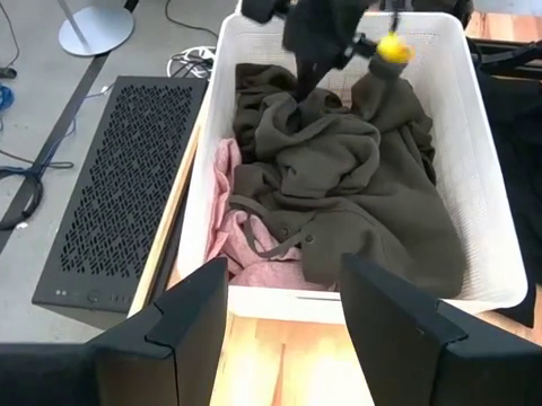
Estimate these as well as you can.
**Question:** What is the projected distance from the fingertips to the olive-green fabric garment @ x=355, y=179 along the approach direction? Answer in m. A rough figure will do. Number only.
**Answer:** 0.31

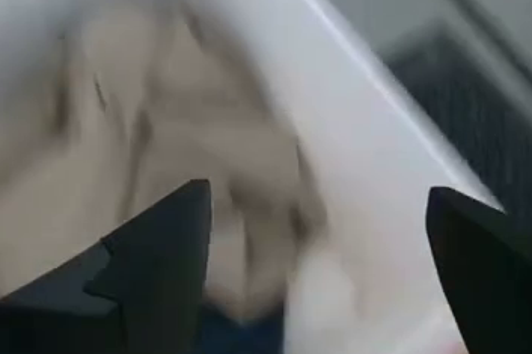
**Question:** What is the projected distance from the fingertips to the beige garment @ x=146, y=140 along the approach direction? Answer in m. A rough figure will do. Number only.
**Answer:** 0.23

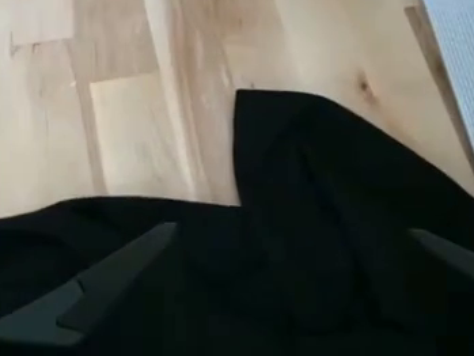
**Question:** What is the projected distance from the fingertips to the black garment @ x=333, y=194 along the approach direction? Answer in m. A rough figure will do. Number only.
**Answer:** 0.13

